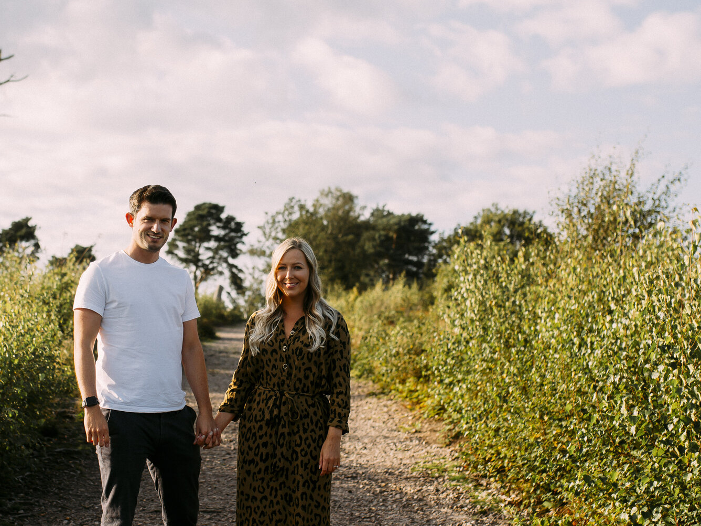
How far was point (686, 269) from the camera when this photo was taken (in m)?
4.83

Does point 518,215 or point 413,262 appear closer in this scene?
point 518,215

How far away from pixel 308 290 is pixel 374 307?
15.5 meters

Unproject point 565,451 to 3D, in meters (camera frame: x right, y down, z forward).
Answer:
(1.49, 1.34, 5.54)

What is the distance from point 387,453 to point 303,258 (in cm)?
527

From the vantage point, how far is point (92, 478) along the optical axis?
6745mm

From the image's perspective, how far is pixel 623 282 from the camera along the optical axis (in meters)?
5.53

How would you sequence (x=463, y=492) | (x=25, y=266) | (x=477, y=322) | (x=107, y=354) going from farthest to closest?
(x=25, y=266), (x=477, y=322), (x=463, y=492), (x=107, y=354)

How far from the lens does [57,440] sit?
7.58 m

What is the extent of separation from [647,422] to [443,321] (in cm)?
699

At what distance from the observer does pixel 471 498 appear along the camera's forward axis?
682 cm

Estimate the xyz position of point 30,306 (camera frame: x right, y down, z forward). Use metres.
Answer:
(-4.86, 0.66, 10.79)

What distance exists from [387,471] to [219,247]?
41.6m

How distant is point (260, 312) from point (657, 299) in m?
2.27

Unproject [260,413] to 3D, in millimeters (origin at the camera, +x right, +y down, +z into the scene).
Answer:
(-458, 763, 3748)

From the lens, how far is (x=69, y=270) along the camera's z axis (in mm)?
14781

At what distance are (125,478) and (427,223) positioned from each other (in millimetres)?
50815

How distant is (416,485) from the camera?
7324 mm

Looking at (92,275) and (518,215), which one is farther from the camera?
(518,215)

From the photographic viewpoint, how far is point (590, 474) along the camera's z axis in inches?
191

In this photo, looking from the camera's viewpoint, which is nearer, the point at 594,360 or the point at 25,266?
the point at 594,360

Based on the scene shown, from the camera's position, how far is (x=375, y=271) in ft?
136

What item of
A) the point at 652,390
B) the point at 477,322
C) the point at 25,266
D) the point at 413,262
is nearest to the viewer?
the point at 652,390
